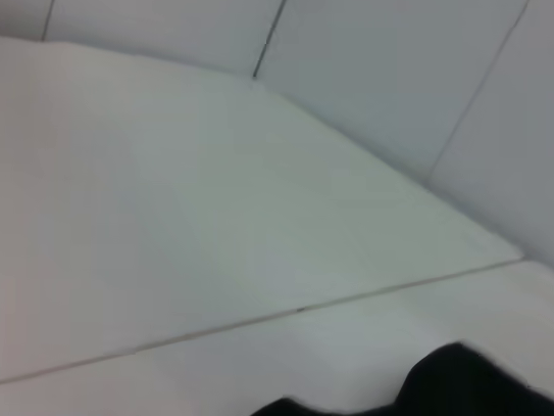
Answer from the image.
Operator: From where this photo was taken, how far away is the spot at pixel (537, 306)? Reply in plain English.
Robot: The spot at pixel (537, 306) appears at a camera distance of 27.4 inches.
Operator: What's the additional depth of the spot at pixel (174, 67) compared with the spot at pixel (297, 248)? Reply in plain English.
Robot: The spot at pixel (174, 67) sits deeper in the scene than the spot at pixel (297, 248), by 15.5 inches.
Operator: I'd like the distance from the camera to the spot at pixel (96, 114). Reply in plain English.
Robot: The picture puts the spot at pixel (96, 114) at a depth of 27.0 inches.
